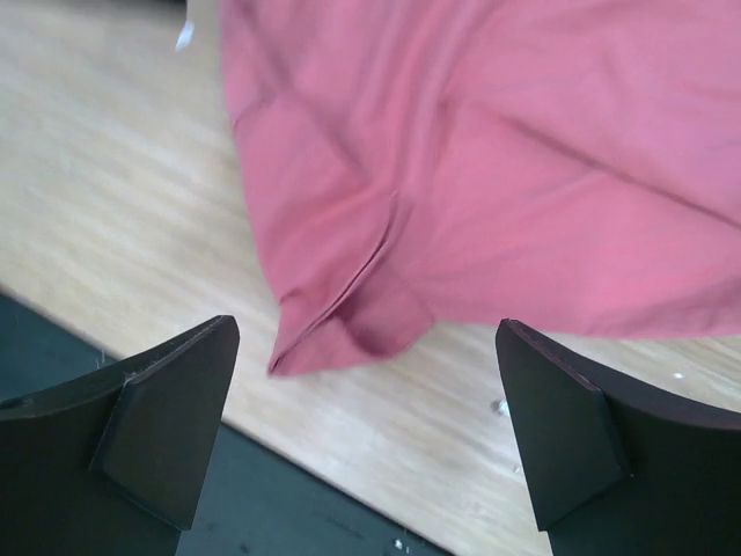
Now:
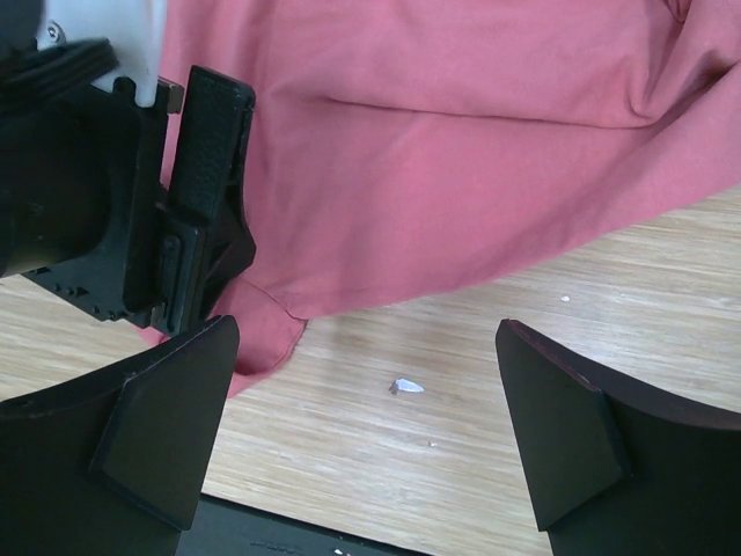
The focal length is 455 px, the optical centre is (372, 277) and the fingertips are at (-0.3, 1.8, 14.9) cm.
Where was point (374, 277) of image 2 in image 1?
[510, 301]
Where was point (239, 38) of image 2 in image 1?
[457, 38]
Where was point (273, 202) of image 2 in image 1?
[435, 200]
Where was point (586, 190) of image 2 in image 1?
[731, 286]
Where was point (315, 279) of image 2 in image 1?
[454, 285]
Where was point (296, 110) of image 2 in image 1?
[482, 126]
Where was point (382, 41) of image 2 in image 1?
[584, 89]
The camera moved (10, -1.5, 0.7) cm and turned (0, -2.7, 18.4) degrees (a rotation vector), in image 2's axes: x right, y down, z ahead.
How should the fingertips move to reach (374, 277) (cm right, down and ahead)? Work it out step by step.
In image 1: (510, 301)
Lens distortion: small
Without the rotation = (510, 301) rotated by (0, 2.7, -18.4) degrees = (534, 252)
Shift in x = 534 - 374 = 160 px
Pixels from centre = 534 - 372 = 162 px
Depth = (focal length * move right - pixels from centre * move ahead) / shift = (455 * 10 - 162 * 0.7) / 160 = (4550 - 113.4) / 160 = 4436.6 / 160 = 27.7 cm
Right of the camera = (x - centre x) * depth / focal length = (374 - 372) * 27.7 / 455 = 0.1 cm
Down from the camera = (y - centre y) * depth / focal length = (277 - 277) * 27.7 / 455 = 0.0 cm
From the fingertips = (right, down, depth) - fingertips = (0.1, 0.0, 27.7) - (-0.3, 1.8, 14.9) = (0.4, -1.8, 12.8) cm
If I closed now, would that point be between the fingertips? no
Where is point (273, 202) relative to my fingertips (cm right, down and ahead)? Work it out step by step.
In image 1: (435, 200)
Lens distortion: small
Without the rotation = (435, 200) rotated by (0, 2.7, -18.4) degrees = (429, 180)
Shift in x = 429 - 273 = 156 px
Pixels from centre = 429 - 372 = 57 px
Depth = (focal length * move right - pixels from centre * move ahead) / shift = (455 * 10 - 57 * 0.7) / 156 = (4550 - 39.9) / 156 = 4510.1 / 156 = 28.9 cm
Right of the camera = (x - centre x) * depth / focal length = (273 - 372) * 28.9 / 455 = -6.3 cm
Down from the camera = (y - centre y) * depth / focal length = (202 - 277) * 28.9 / 455 = -4.8 cm
From the fingertips = (right, down, depth) - fingertips = (-6.3, -4.8, 28.9) - (-0.3, 1.8, 14.9) = (-6.0, -6.6, 14.0) cm
If I closed now, would that point be between the fingertips? no
